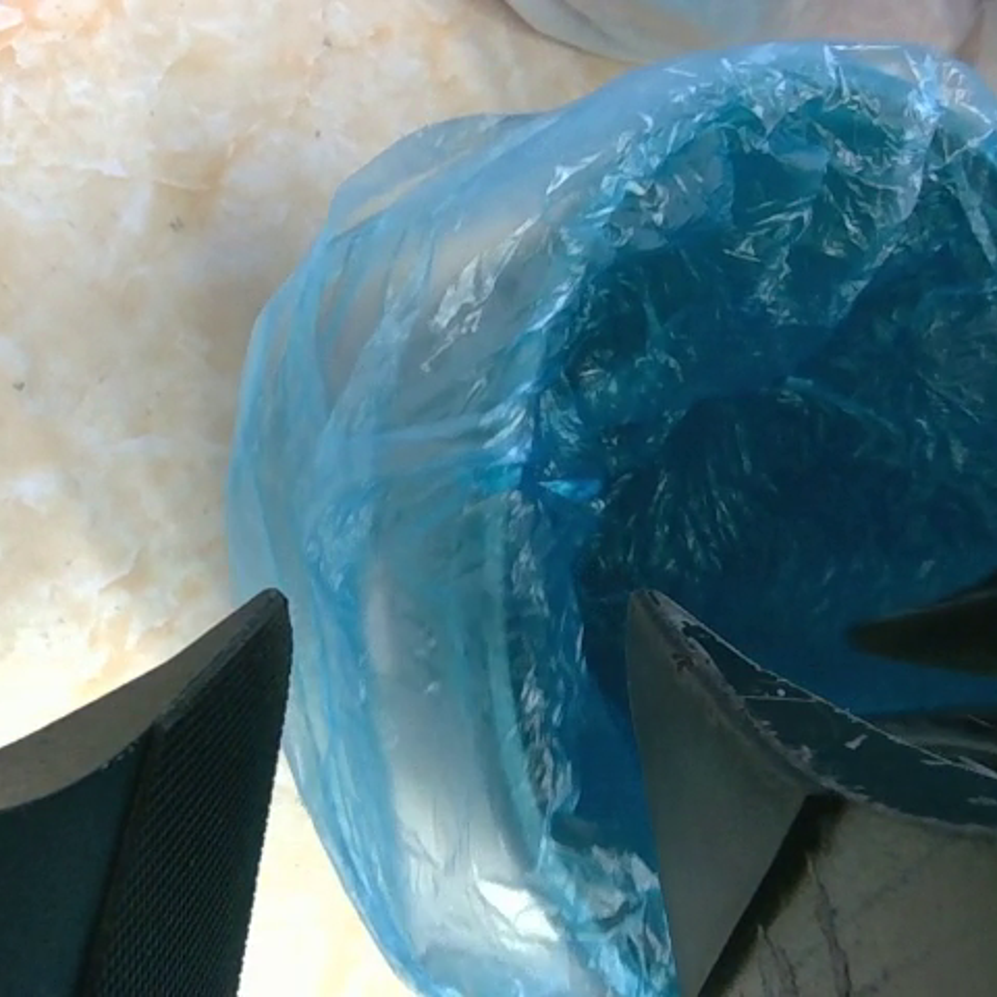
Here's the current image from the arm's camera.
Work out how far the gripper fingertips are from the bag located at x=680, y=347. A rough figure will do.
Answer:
20 cm
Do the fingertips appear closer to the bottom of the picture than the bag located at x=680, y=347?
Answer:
yes
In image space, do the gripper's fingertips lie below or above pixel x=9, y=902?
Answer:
above
